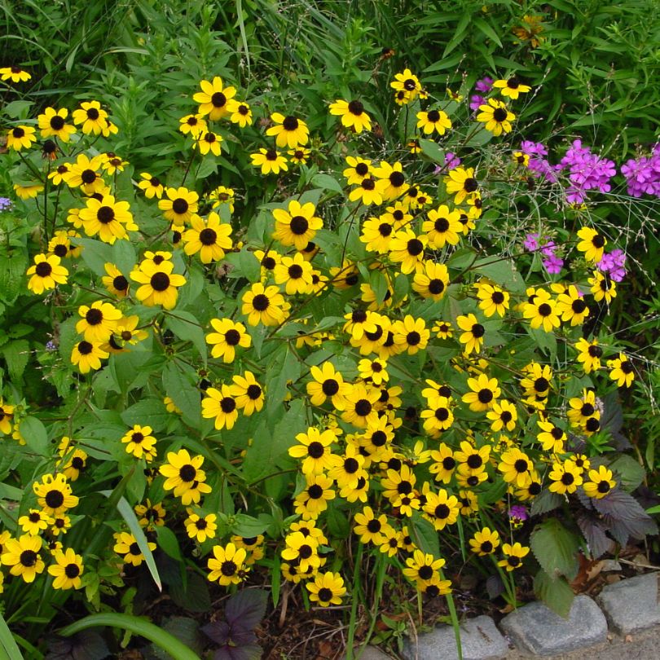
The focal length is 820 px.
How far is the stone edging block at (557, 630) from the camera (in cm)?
245.9
